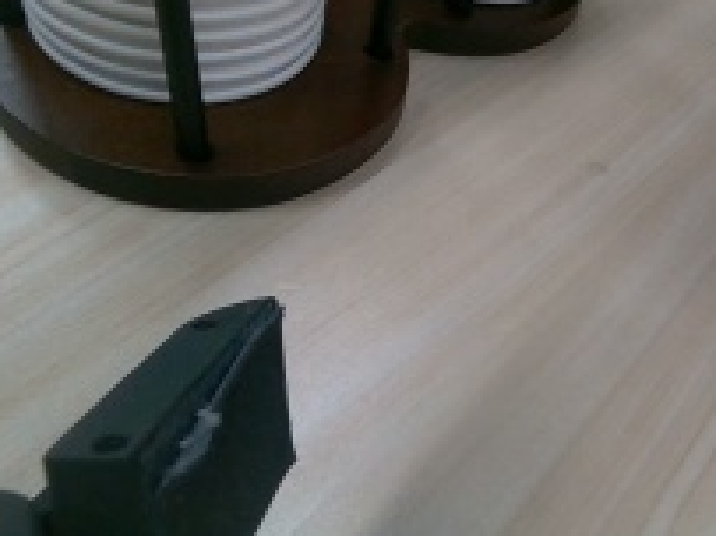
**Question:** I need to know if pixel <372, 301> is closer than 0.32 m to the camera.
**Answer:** Yes

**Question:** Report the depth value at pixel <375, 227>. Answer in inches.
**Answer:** Approx. 7.5 in

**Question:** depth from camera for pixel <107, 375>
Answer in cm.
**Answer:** Approx. 15.6 cm

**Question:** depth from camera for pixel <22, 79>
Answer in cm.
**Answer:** Approx. 19.3 cm

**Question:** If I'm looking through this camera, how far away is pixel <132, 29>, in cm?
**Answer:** Approx. 17.8 cm

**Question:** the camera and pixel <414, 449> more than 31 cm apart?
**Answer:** No

